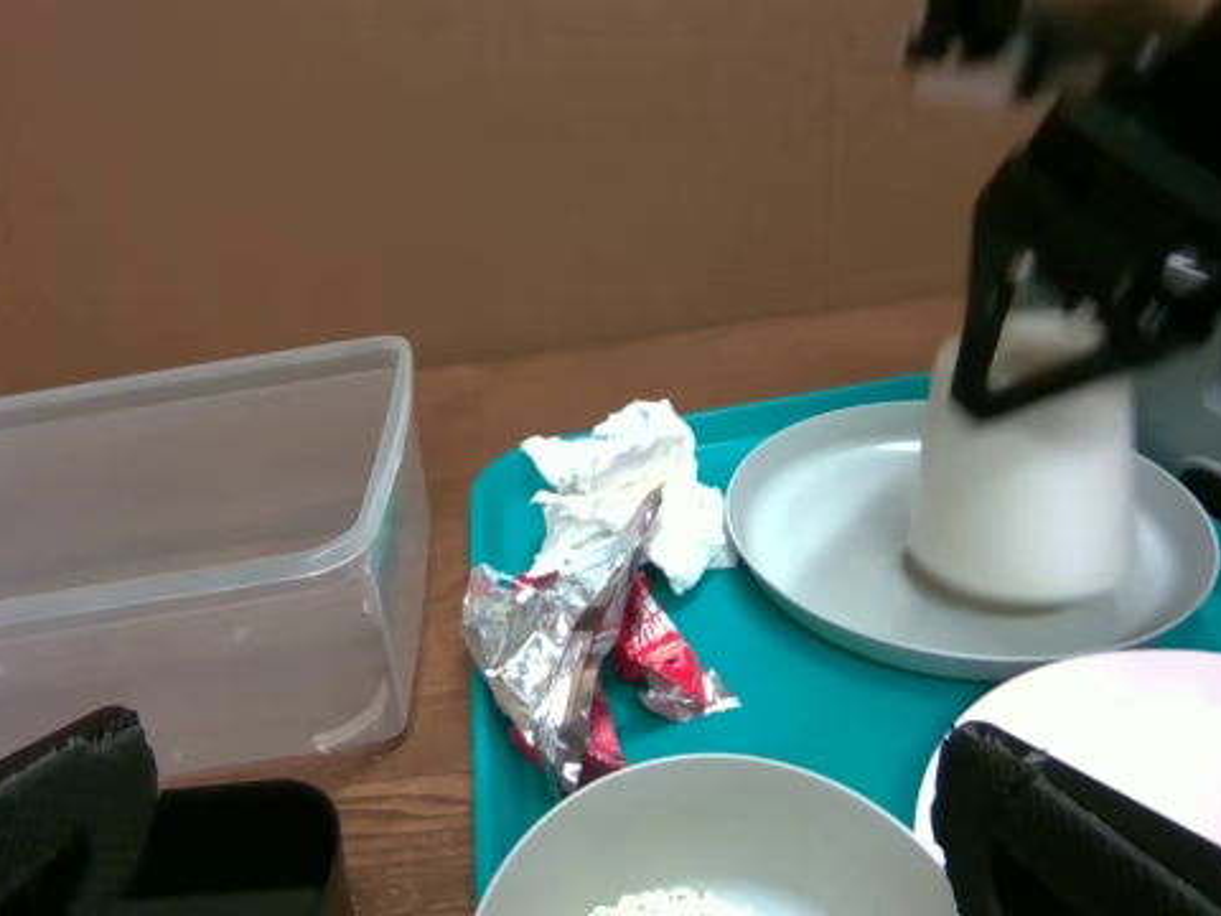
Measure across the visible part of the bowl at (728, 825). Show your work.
True size ≈ 9.6 cm
Edge pixels: (525, 834), (911, 834)
Size in pixels = 911 − 525 = 386 px
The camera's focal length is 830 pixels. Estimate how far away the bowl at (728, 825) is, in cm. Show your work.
Depth = focal length × true size ÷ size in pixels = 830 × 9.6 ÷ 386 = 20.6 cm
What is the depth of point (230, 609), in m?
0.264
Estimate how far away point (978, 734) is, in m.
0.089
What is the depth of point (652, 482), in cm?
36.6
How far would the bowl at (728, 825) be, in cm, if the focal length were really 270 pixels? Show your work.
Depth = focal length × true size ÷ size in pixels = 270 × 9.6 ÷ 386 = 6.7 cm
